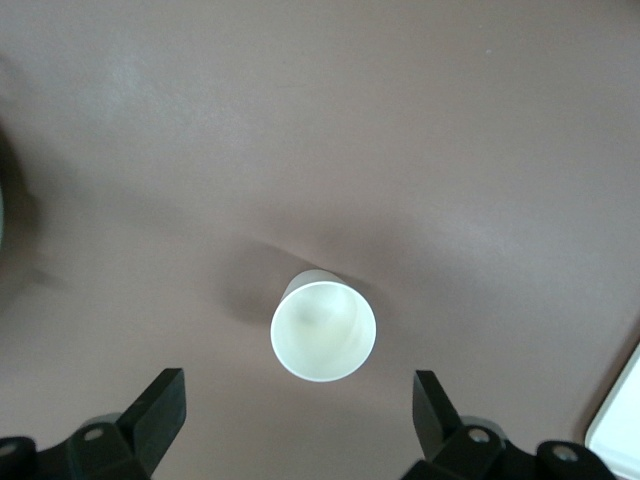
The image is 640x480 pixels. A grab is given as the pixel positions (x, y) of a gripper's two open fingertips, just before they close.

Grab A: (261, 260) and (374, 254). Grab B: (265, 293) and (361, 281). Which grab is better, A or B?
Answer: B

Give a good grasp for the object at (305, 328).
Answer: [[267, 309], [362, 286]]

